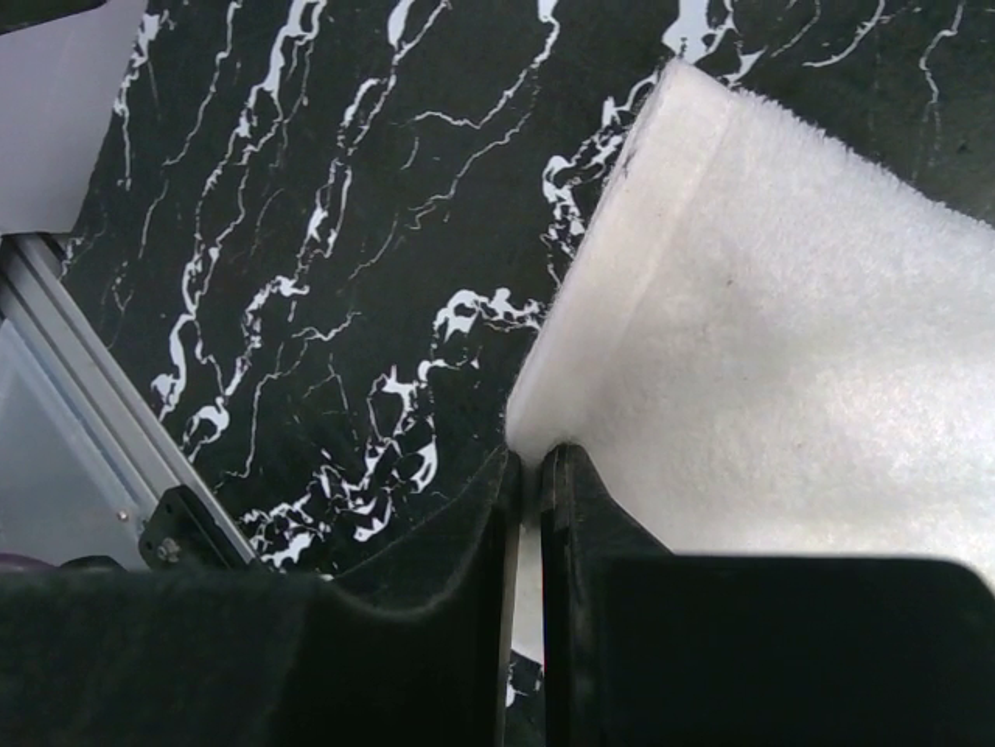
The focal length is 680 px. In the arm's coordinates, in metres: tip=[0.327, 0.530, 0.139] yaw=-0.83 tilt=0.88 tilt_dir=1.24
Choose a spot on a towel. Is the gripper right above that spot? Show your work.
Towel: pixel (840, 380)
Going straight down, the gripper lands at: (690, 393)
Gap right in the picture ~ 0.051 m
Gap up in the picture ~ 0.009 m
Picture right, in the arm's axes = (cos(yaw), sin(yaw)) = (cos(-0.83), sin(-0.83)) = (0.675, -0.738)
Picture up, in the arm's axes = (-sin(yaw), cos(yaw)) = (0.738, 0.675)
Move = gap right * picture right + gap up * picture up = 0.051 * (0.675, -0.738) + 0.009 * (0.738, 0.675) = (0.041, -0.032) m
Target = tip + move = (0.327, 0.530) + (0.041, -0.032) = (0.368, 0.498) m
Length of the move = sqrt(0.041**2 + (-0.032)**2) = 0.052 m
Lined up (within 0.02 m)? 0.052 >= 0.02, so no
